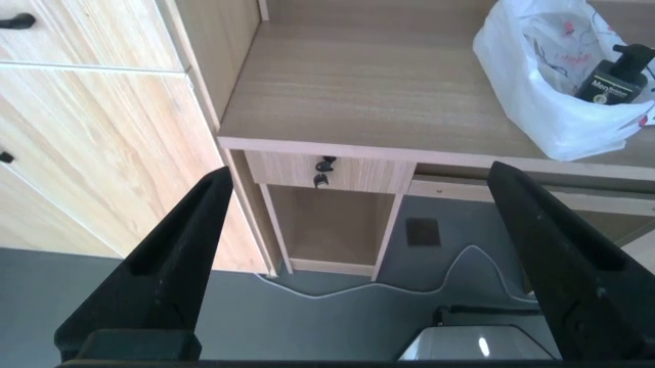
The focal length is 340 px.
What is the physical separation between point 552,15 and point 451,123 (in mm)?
305

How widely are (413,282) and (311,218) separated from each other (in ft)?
1.267

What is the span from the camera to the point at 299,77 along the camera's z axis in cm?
58.7

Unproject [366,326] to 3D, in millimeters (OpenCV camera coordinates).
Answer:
(123, 400, 1017)

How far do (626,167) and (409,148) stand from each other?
30.8 centimetres

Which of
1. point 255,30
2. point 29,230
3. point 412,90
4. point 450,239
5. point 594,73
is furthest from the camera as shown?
point 450,239

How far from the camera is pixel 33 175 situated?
2.197ft

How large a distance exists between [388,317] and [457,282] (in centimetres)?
25.6

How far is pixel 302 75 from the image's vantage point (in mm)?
591

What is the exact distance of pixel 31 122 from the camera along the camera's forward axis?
535 millimetres

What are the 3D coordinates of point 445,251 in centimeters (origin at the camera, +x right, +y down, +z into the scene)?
(40.4, 20.1, 114.8)

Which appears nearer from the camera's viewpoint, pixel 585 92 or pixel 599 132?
pixel 599 132

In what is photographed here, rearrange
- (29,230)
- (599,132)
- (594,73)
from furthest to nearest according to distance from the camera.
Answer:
(29,230)
(594,73)
(599,132)

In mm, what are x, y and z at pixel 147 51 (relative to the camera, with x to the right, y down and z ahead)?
(-211, -168, 405)

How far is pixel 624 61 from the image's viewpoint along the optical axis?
431 millimetres

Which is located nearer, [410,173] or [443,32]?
[410,173]

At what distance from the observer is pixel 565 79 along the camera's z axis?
570 mm

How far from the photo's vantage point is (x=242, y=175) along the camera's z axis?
24.67 inches

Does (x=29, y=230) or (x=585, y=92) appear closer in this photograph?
(x=585, y=92)

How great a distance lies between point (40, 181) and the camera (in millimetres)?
686

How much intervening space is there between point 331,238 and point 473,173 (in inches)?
21.52

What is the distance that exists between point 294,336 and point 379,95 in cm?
75.4

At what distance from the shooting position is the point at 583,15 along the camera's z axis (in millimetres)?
555
